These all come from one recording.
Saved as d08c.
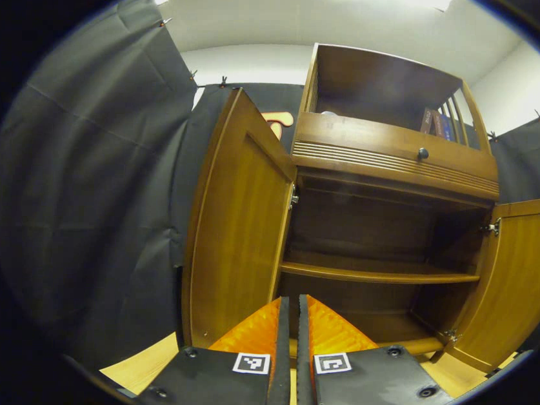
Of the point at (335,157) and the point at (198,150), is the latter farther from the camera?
Yes
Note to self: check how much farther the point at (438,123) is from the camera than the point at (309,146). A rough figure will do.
12cm
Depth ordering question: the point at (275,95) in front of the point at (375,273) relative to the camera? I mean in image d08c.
No
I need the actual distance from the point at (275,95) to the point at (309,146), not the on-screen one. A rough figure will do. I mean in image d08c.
88cm
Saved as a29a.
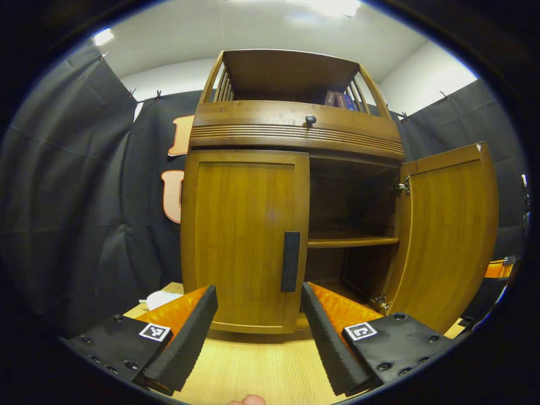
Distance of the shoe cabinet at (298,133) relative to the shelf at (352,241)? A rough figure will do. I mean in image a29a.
32cm
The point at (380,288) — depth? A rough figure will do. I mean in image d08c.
68cm
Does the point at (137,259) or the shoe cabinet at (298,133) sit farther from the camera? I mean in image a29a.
The point at (137,259)
